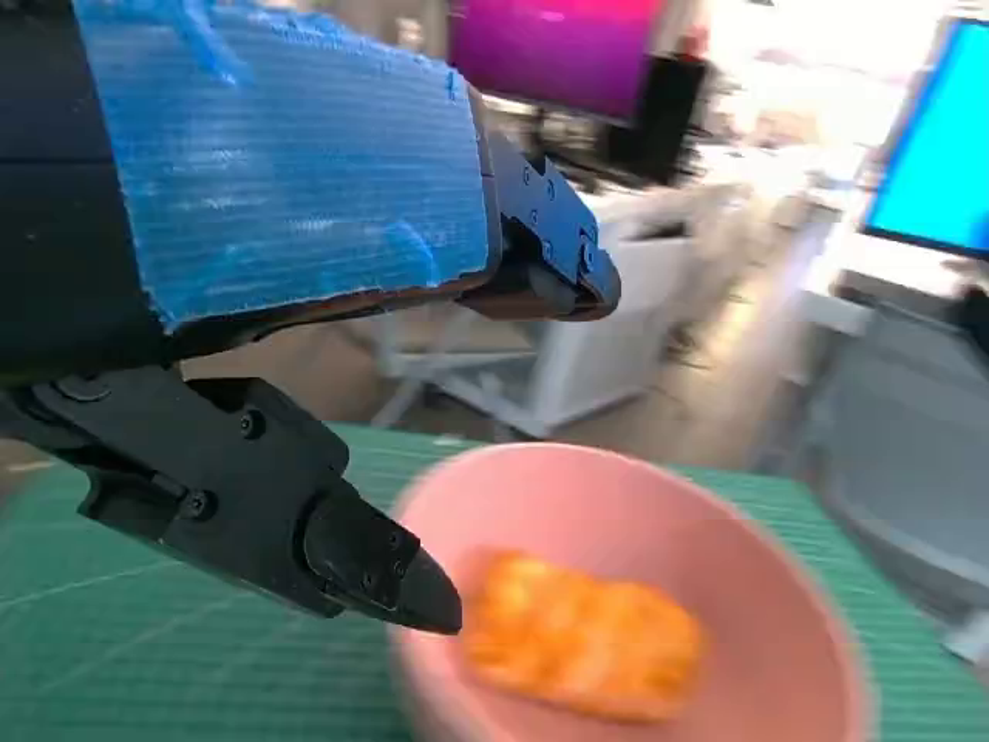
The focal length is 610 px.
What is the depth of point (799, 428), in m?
1.005
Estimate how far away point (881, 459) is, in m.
0.915
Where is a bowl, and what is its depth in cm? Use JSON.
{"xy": [606, 513], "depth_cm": 32.9}
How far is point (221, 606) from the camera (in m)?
0.301
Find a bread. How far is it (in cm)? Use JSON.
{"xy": [564, 637], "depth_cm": 26.1}
